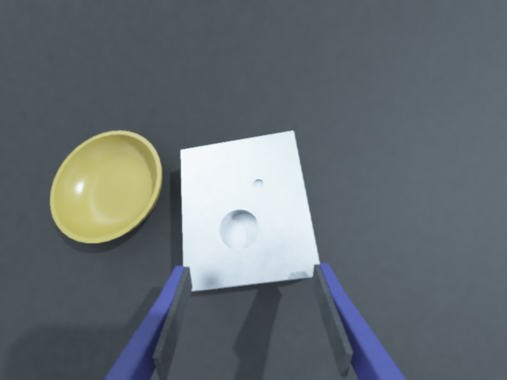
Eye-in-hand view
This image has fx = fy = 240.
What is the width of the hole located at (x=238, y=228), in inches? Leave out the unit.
0.9
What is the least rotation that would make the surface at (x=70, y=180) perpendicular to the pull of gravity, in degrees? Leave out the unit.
59
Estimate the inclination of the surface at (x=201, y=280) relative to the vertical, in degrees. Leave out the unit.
90
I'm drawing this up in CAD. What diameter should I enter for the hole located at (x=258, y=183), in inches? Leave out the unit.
0.3
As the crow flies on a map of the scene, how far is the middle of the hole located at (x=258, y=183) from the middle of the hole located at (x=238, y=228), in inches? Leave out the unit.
1.2
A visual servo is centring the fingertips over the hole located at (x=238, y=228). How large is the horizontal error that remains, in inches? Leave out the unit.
1.1
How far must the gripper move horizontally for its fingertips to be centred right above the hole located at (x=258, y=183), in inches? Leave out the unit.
2.1
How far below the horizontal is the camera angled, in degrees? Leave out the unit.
71
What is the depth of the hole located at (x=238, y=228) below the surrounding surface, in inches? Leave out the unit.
0.5
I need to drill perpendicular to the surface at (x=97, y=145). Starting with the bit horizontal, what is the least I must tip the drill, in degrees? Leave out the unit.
24
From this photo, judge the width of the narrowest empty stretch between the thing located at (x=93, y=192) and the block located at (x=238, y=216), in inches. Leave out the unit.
0.6
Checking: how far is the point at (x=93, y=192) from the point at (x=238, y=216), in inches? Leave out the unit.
4.6
